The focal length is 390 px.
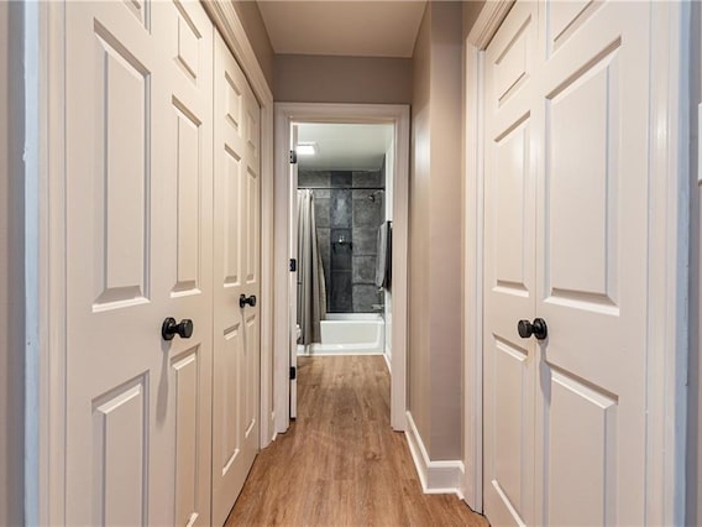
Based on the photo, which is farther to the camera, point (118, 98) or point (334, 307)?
point (334, 307)

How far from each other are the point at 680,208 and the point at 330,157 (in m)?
4.71

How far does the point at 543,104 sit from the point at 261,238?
1.57 meters

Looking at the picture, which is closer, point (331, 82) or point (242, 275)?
point (242, 275)

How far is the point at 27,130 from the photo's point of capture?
606mm

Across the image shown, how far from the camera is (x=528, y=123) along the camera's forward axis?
120 cm

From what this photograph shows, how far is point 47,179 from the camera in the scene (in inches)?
24.8

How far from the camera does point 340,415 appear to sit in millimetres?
2716

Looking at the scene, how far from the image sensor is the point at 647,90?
694 mm

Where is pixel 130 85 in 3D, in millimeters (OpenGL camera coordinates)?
(-480, 387, -868)

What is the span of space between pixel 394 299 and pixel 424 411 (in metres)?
0.72

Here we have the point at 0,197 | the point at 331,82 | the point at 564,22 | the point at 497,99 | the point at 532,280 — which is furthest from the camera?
the point at 331,82

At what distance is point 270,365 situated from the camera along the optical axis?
2.31 meters

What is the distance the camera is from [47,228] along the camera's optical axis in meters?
0.63

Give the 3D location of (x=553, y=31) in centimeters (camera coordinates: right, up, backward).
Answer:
(55, 63, -105)

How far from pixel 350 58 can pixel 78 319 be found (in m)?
2.27

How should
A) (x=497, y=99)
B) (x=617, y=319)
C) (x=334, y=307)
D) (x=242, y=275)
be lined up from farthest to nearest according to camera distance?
(x=334, y=307) → (x=242, y=275) → (x=497, y=99) → (x=617, y=319)

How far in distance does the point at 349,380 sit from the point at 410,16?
111 inches

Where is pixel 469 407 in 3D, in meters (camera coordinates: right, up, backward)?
(0.50, -0.61, -1.64)

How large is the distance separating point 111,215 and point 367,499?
1.56m

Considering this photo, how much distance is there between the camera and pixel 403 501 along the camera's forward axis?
1.70m

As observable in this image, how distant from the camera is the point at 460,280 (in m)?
1.78

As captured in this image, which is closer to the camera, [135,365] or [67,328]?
[67,328]
